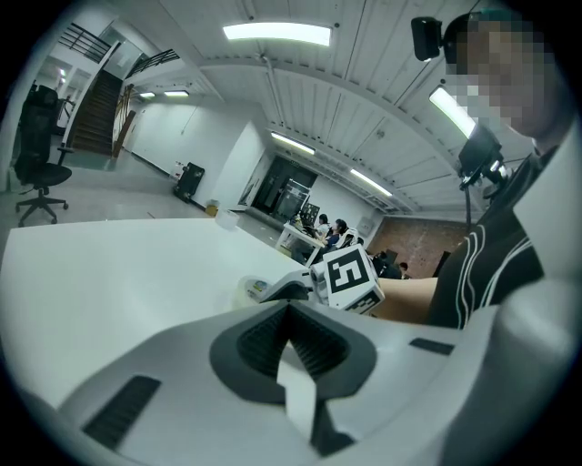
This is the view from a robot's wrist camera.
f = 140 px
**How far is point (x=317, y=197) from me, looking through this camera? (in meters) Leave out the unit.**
3.791

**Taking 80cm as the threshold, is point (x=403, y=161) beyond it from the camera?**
Yep

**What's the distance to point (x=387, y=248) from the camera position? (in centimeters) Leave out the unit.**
321.6

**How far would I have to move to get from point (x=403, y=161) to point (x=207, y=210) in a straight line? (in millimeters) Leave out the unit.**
3798

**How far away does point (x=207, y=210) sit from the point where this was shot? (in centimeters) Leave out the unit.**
255.5

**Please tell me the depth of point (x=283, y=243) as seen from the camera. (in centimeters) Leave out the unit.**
255.3

